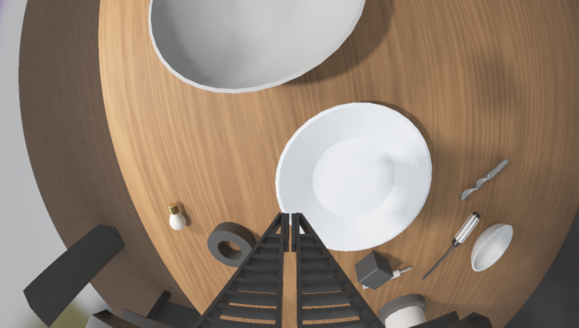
Tell me how far into the scene the plate at pixel (355,175) sits, measured from the camera. (Unit: centimeters) 20 cm.
The spot at (373,76) and the screwdriver at pixel (459,236): which of them is farther from the lens? The screwdriver at pixel (459,236).
I need the actual distance from the bulb at pixel (176,217) to the bowl at pixel (491,246), not the on-screen one. (Unit: centimeters) 48 cm.
